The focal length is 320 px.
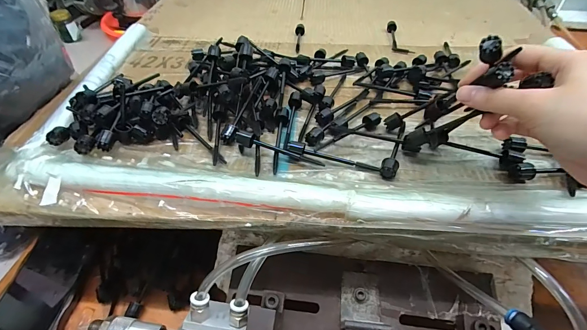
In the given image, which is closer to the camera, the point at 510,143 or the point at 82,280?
the point at 510,143

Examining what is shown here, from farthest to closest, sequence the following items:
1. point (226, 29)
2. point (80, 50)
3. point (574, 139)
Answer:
point (80, 50)
point (226, 29)
point (574, 139)

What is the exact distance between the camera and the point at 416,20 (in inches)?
22.28

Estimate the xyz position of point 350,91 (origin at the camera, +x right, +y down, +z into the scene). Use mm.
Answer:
(69, -90, 389)

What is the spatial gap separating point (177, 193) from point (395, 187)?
181 millimetres

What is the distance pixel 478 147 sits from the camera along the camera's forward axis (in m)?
0.314

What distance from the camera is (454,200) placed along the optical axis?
24.9cm

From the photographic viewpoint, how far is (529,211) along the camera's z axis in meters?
0.244

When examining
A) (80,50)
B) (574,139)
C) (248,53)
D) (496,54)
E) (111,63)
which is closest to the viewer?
(574,139)

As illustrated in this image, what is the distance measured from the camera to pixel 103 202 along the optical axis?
0.270 meters

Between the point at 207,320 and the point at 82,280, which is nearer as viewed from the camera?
the point at 207,320

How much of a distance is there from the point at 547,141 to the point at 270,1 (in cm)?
56.6

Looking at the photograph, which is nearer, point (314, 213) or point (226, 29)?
point (314, 213)

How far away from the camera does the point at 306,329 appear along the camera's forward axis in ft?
0.945

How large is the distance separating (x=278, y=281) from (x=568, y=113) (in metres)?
0.258

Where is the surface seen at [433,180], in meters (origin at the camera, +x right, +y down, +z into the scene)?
(0.124, 0.014, 0.283)

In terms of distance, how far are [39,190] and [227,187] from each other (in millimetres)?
167

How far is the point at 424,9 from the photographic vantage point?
599 mm

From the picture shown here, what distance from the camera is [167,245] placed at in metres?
0.364

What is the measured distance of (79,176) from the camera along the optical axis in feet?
0.907

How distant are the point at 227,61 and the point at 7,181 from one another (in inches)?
8.99

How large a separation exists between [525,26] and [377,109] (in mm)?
373

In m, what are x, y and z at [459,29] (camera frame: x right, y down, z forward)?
(0.271, -0.221, 0.521)
